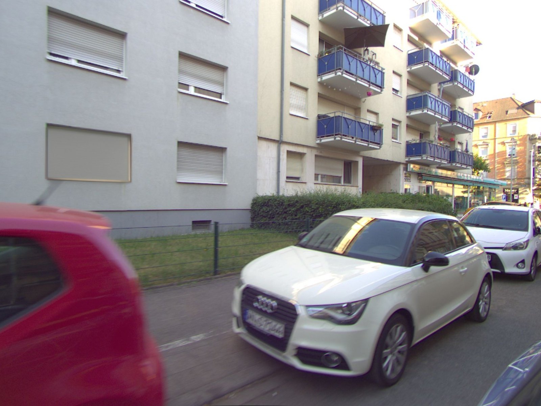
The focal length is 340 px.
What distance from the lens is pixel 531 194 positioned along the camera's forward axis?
195ft

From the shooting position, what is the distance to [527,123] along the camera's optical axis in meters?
59.7

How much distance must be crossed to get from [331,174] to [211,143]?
7.78 metres

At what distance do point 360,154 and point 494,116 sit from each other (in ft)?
191

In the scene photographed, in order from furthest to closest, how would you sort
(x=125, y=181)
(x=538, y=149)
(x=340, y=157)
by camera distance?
1. (x=538, y=149)
2. (x=340, y=157)
3. (x=125, y=181)

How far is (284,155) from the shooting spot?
14.2 meters

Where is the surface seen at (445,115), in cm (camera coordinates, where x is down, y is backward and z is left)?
(-548, -2265, -1142)

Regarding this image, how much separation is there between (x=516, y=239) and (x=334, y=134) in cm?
913

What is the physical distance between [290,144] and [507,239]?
29.1 feet

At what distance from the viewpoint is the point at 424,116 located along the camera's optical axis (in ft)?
73.7

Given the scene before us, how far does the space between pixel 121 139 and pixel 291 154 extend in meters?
7.57

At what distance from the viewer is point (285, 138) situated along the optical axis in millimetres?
14065

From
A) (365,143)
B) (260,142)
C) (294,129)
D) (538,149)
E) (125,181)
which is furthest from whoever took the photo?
(538,149)

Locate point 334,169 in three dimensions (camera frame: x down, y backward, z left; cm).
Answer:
(-164, -1717, -320)

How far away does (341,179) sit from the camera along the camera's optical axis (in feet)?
58.2

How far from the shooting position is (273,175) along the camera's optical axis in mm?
13800

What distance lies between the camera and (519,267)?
7.00 meters

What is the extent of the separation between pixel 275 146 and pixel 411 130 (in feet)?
42.7

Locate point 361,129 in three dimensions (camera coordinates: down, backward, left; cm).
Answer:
(-328, -1572, -416)

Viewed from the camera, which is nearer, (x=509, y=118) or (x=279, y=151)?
(x=279, y=151)

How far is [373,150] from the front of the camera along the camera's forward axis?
18916 millimetres

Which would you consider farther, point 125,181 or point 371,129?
point 371,129
